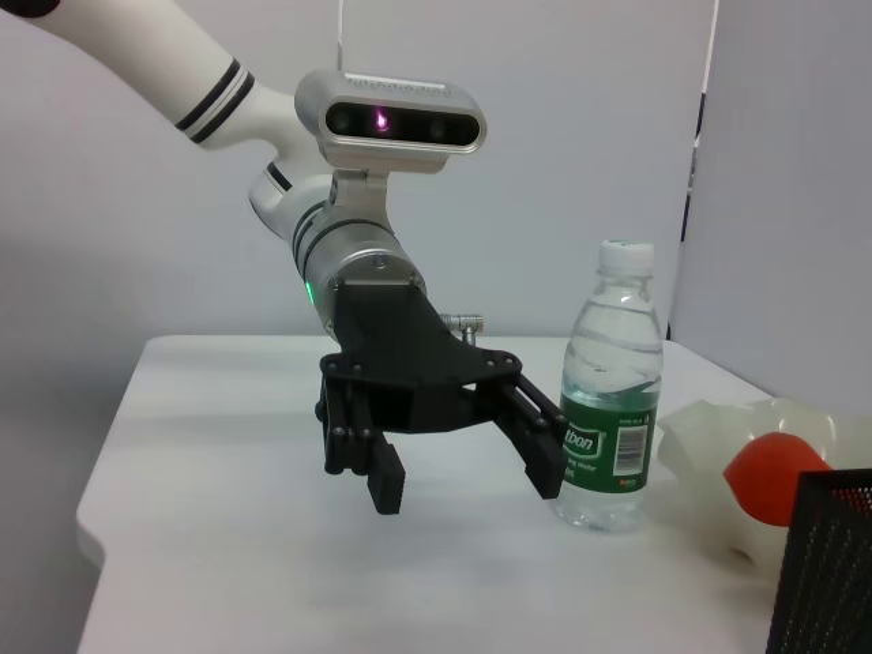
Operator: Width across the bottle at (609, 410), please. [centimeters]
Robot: 6.0 centimeters
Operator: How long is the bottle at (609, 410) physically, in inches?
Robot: 7.0 inches
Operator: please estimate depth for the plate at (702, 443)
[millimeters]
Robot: 572 millimeters
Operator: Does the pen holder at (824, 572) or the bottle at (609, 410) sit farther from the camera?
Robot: the bottle
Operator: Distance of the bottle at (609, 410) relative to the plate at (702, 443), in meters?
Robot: 0.115 meters
